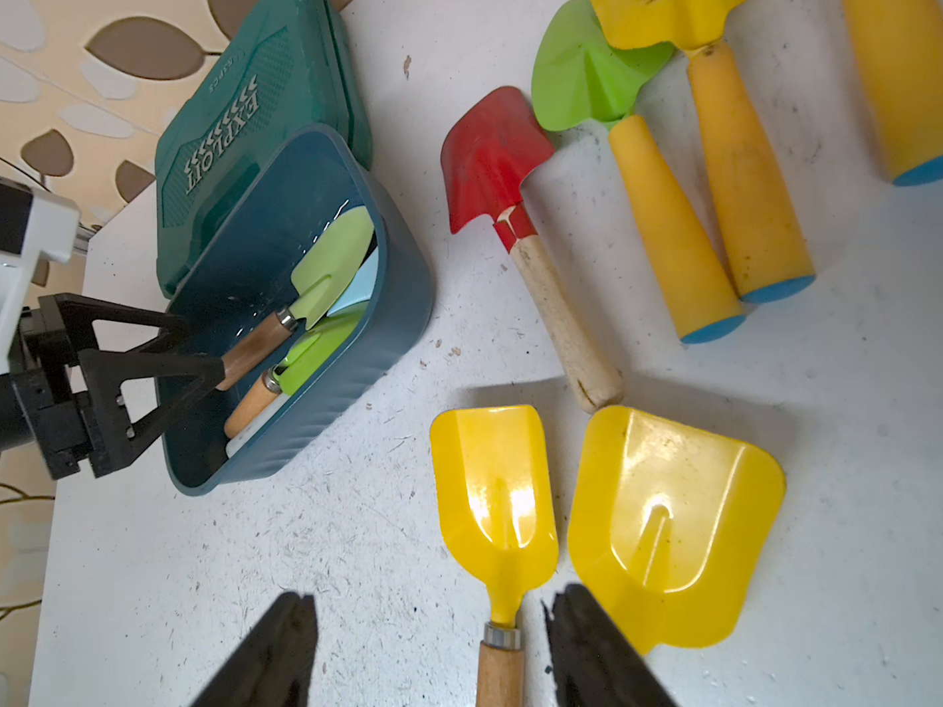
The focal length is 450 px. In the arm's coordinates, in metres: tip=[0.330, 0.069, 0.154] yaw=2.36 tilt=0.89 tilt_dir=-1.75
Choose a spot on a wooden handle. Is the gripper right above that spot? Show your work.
Wooden handle: at (498, 706)
Where the gripper would land: (597, 544)
Error right in the picture ≈ -0.047 m
Error up in the picture ≈ -0.071 m
Picture right, in the arm's axes = (cos(yaw), sin(yaw)) = (cos(2.36), sin(2.36)) = (-0.710, 0.704)
Picture up, in the arm's axes = (-sin(yaw), cos(yaw)) = (-0.704, -0.710)
Move = error right × picture right + error up × picture up = -0.047 × (-0.710, 0.704) + (-0.071) × (-0.704, -0.710) = (0.083, 0.017) m
Goal = tip + move = (0.330, 0.069) + (0.083, 0.017) = (0.413, 0.086) m
Length of the move = √(0.083² + 0.017²) = 0.085 m
Lined up (within 0.02 m)? 0.085 ≥ 0.02, so no
